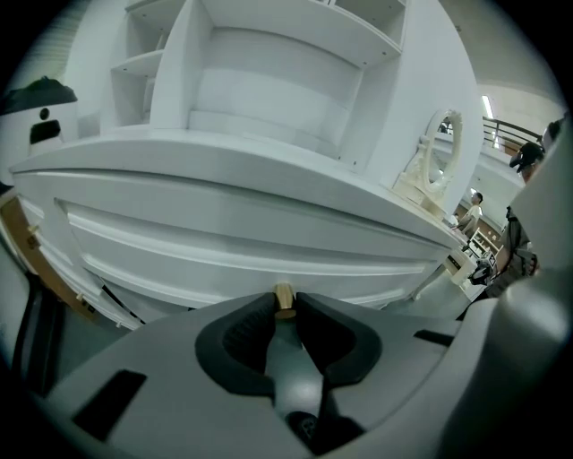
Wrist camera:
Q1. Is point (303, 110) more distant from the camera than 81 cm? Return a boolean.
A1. False

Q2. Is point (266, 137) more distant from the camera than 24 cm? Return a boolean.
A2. True

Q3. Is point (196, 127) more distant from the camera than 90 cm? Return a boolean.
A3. False

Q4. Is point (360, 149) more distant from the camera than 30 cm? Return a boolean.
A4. True

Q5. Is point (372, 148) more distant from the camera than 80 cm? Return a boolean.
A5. False

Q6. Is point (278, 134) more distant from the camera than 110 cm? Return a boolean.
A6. False

